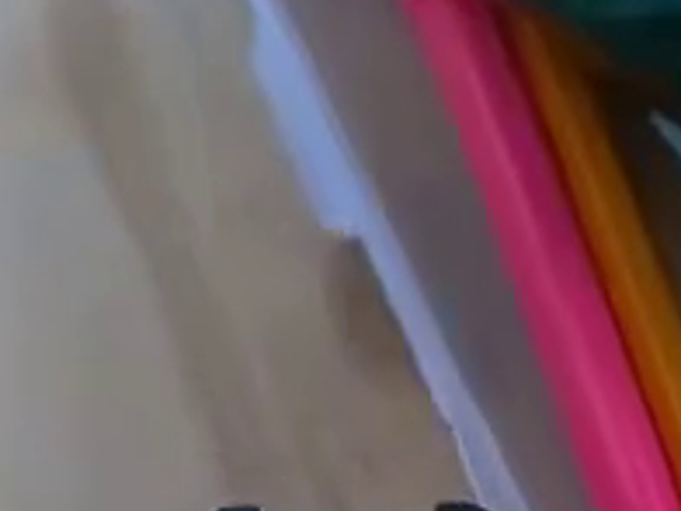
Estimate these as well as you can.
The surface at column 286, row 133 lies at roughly 6.3 inches from the camera.
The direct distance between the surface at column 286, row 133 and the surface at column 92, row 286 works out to 1.4 inches.
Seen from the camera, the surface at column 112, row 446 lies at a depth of 5.9 inches.
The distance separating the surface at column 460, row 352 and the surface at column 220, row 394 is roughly 1.3 inches.
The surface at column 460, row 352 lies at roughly 5.7 inches from the camera.
